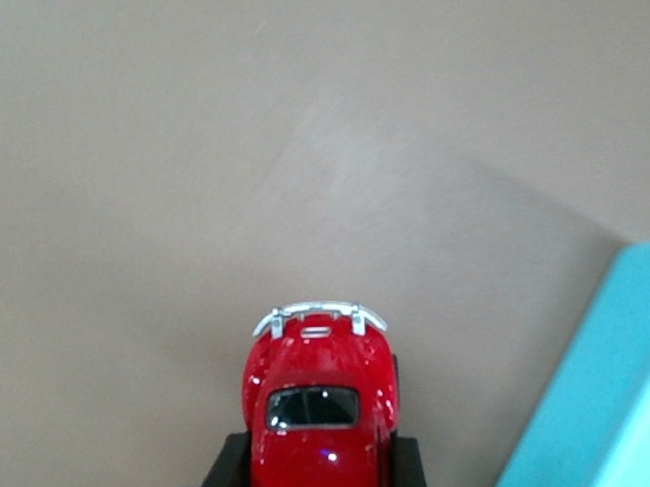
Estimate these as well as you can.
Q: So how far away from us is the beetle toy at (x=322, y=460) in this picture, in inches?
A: Its depth is about 5.1 inches.
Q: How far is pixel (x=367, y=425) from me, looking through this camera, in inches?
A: It's about 5.2 inches away.
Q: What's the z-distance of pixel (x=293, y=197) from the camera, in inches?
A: Roughly 12.0 inches from the viewpoint.
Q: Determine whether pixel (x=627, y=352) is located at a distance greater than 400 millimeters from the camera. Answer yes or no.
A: no
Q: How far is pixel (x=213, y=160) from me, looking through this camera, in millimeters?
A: Approximately 308 millimeters.
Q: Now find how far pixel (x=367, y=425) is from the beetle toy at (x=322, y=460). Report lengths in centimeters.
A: 1.4 centimeters or so.
